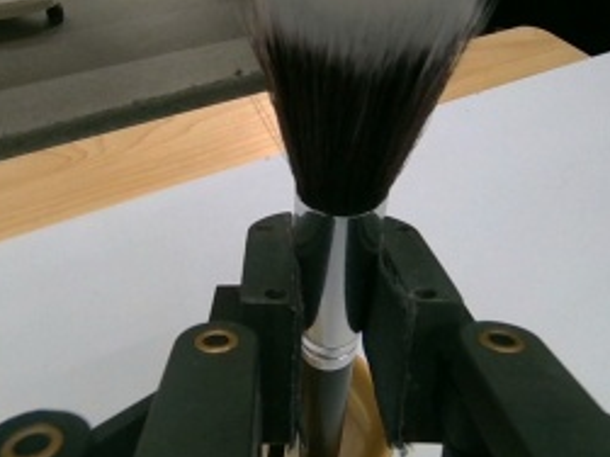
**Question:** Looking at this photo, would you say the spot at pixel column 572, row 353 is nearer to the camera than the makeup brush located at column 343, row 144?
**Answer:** no

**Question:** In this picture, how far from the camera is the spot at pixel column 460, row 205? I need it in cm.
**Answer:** 35.3

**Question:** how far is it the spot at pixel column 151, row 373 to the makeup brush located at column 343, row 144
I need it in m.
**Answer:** 0.208

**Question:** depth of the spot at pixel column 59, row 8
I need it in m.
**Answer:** 1.603

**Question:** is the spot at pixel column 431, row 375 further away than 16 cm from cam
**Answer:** no

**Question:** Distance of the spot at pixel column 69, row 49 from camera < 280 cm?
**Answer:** yes

